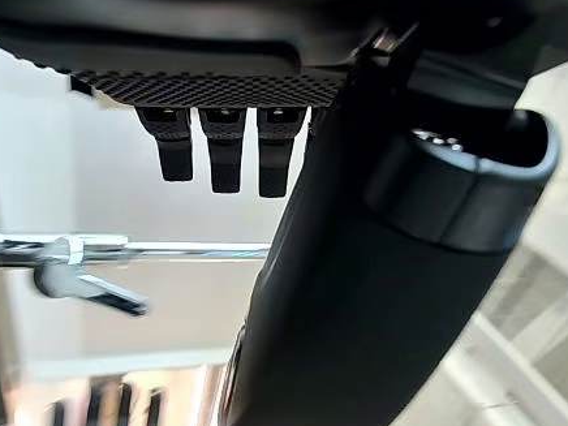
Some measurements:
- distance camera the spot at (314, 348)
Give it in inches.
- 2.8 inches or so.
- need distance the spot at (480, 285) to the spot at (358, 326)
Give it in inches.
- Looks like 0.8 inches.
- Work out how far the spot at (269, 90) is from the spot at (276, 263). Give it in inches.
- 1.3 inches or so.
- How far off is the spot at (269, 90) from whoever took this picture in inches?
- It's roughly 3.0 inches from the lens.
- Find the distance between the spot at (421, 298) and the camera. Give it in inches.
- Roughly 2.6 inches.
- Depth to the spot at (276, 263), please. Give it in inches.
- 2.8 inches or so.
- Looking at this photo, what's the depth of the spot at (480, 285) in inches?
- 2.6 inches, roughly.
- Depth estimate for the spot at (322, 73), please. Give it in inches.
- The depth is 2.7 inches.
